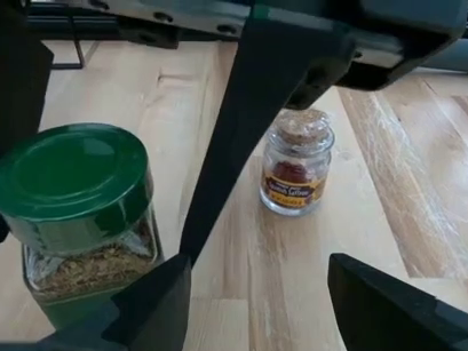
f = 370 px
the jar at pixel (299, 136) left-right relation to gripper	Right.
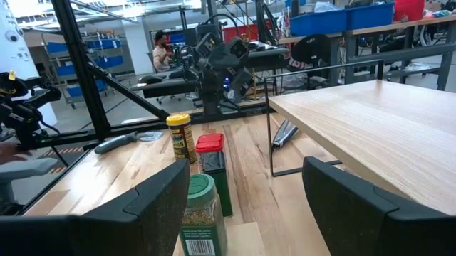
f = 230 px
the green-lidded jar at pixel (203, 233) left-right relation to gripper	Left.
